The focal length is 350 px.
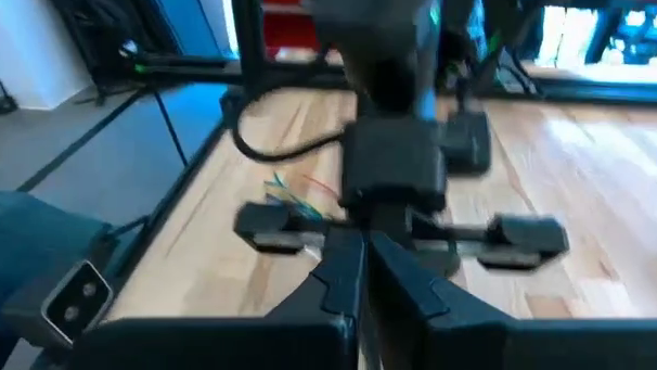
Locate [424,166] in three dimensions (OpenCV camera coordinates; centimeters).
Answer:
(4.2, -0.8, 15.2)

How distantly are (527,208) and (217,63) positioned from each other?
0.517 meters

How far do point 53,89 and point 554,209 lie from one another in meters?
2.719

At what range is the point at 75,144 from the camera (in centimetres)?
185.9

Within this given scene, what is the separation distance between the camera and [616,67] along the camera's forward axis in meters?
0.646

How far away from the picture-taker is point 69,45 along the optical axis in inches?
87.31

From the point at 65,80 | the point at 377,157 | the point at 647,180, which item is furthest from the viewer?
the point at 65,80

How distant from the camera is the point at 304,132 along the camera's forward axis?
0.470 m

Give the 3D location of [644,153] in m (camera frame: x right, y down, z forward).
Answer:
(0.401, -0.040, 0.437)

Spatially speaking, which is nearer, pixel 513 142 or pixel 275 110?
pixel 513 142

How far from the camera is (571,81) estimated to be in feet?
1.916

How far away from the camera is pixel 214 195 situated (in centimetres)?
36.8

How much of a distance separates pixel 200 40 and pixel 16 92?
1141 mm

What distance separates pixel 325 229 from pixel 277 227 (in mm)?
29

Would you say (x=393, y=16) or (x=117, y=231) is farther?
(x=117, y=231)

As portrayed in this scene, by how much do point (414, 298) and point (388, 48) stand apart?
0.138m

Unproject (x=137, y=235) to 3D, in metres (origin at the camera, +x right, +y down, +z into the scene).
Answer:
(-0.173, 0.046, 0.318)

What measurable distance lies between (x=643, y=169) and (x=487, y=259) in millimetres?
354

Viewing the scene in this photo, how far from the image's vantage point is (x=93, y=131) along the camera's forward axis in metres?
1.946

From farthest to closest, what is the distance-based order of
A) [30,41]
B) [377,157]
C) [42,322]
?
[30,41] > [42,322] > [377,157]

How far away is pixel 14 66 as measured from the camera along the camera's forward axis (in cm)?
201.2

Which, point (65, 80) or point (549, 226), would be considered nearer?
point (549, 226)

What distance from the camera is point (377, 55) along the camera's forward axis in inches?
6.89
